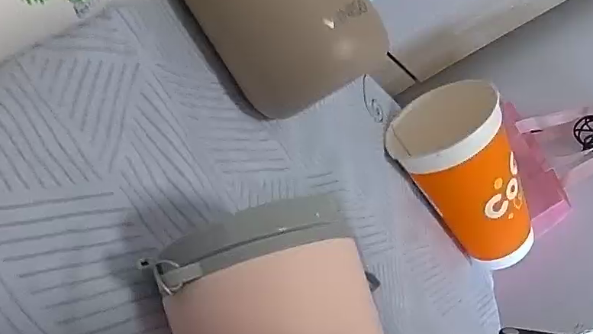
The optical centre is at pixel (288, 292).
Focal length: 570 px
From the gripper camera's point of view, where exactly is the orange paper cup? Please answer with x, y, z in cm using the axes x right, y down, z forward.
(10.2, -6.6, 35.6)
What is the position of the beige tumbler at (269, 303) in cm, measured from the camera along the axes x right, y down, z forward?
(-0.6, 1.5, 14.3)
